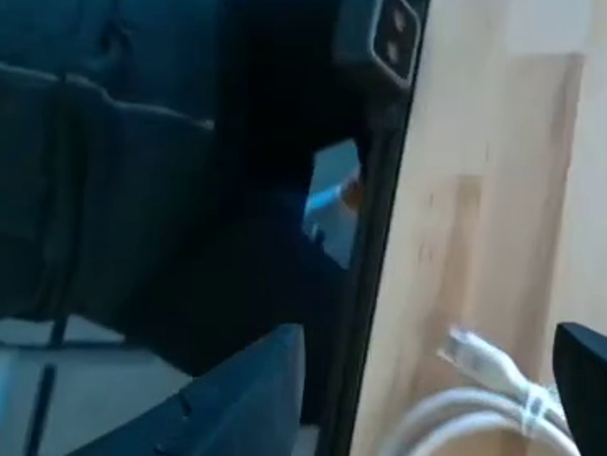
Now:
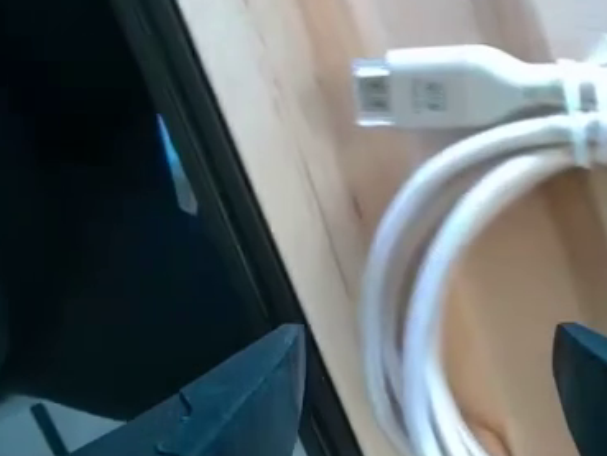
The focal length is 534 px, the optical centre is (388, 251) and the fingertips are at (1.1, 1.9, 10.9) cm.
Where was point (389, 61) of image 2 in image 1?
[466, 337]
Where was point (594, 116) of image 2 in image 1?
[534, 415]
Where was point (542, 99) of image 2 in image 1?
[518, 394]
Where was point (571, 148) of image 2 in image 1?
[520, 424]
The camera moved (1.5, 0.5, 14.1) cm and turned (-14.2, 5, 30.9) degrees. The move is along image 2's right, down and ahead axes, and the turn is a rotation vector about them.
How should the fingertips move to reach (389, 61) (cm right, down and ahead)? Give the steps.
In image 1: (466, 337)
Lens distortion: small
Corrected for the turn = (466, 337) rotated by (14.2, -5, -30.9) degrees = (419, 170)
Shift in y = 170 - 61 = 109 px
Pixels from centre = 170 - 251 = -81 px
Depth = (focal length * move down - pixels from centre * move ahead) / shift = (534 * 0.5 - (-81) * 14.1) / 109 = (267 - (-1142.1)) / 109 = 1409.1 / 109 = 12.9 cm
Right of the camera = (x - centre x) * depth / focal length = (389 - 388) * 12.9 / 534 = 0.0 cm
Down from the camera = (y - centre y) * depth / focal length = (61 - 251) * 12.9 / 534 = -4.6 cm
Offset = (right, down, depth) - fingertips = (0.0, -4.6, 12.9) - (1.1, 1.9, 10.9) = (-1.1, -6.5, 2.0) cm
Is that point where the fingertips would close? no
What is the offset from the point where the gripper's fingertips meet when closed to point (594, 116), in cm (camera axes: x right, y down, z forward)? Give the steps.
In image 1: (534, 415)
Lens distortion: small
Corrected for the turn = (534, 415) rotated by (14.2, -5, -30.9) degrees = (510, 201)
Shift in y = 201 - 116 = 85 px
Pixels from centre = 201 - 251 = -50 px
Depth = (focal length * move down - pixels from centre * move ahead) / shift = (534 * 0.5 - (-50) * 14.1) / 85 = (267 - (-705)) / 85 = 972 / 85 = 11.4 cm
Right of the camera = (x - centre x) * depth / focal length = (594 - 388) * 11.4 / 534 = 4.4 cm
Down from the camera = (y - centre y) * depth / focal length = (116 - 251) * 11.4 / 534 = -2.9 cm
Offset = (right, down, depth) - fingertips = (4.4, -2.9, 11.4) - (1.1, 1.9, 10.9) = (3.3, -4.8, 0.5) cm
Is that point where the fingertips would close? no
